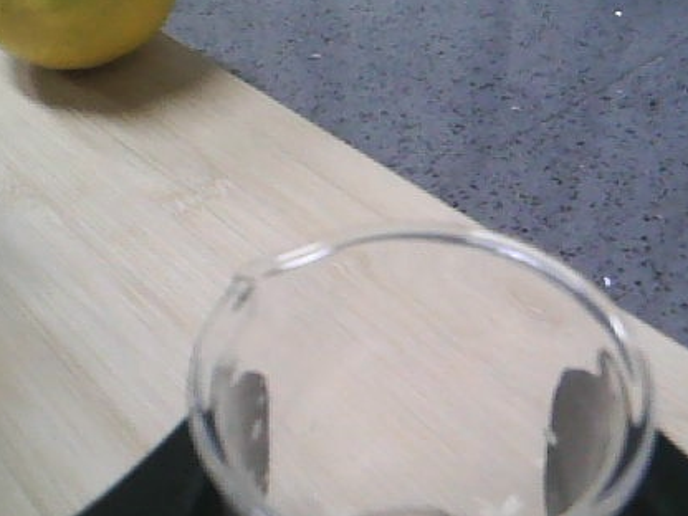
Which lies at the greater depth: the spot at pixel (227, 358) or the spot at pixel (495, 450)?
the spot at pixel (495, 450)
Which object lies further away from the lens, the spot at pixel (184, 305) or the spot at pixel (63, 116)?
the spot at pixel (63, 116)
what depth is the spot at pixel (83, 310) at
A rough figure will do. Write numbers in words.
one hundred eighty-three millimetres
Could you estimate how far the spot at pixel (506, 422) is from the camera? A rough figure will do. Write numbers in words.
one hundred eighteen millimetres
